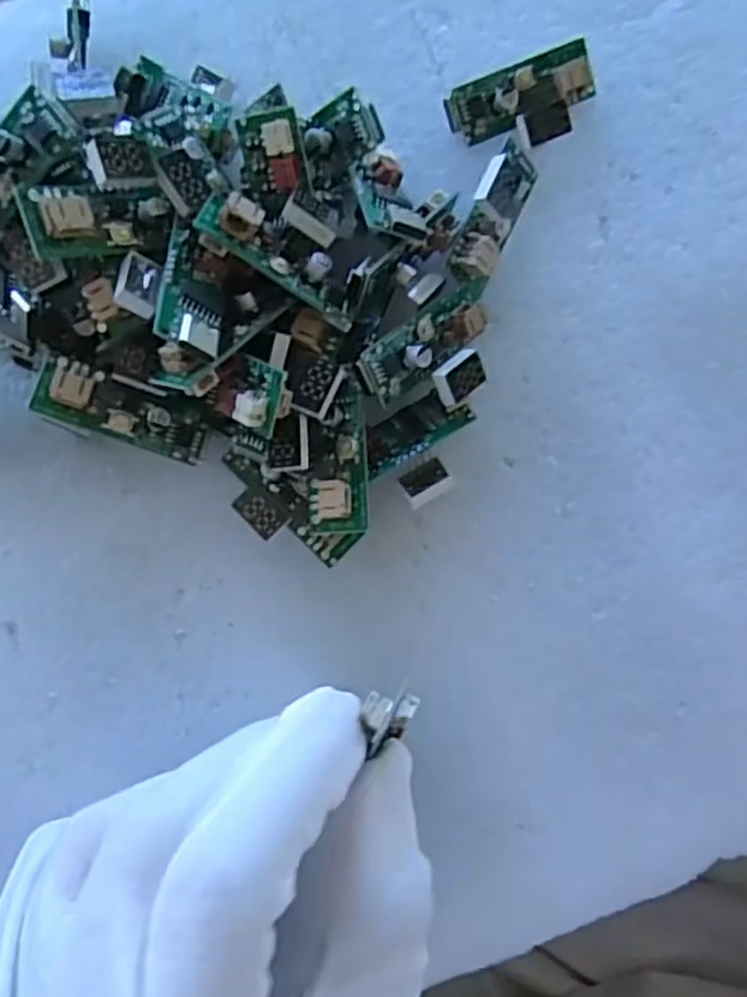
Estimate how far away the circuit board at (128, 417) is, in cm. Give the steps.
Edges: (36, 380), (207, 438)
Physical span ≈ 4.1 cm
Apparent span = sqrt((207 - 36)^2 + (438 - 380)^2) = 181 px
Focal length ≈ 730 px
Depth = focal length * physical span / apparent span = 730 * 4.1 / 181 = 16.5 cm
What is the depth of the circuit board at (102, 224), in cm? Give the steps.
Edges: (22, 223), (171, 223)
Physical span ≈ 3.1 cm
Apparent span = 171 - 22 = 149 px
Depth = focal length * physical span / apparent span = 730 * 3.1 / 149 = 15.2 cm
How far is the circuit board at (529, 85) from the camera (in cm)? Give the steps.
Edges: (450, 130), (593, 74)
Physical span ≈ 3.9 cm
Apparent span = sqrt((593 - 450)^2 + (130 - 74)^2) = 154 px
Depth = focal length * physical span / apparent span = 730 * 3.9 / 154 = 18.5 cm
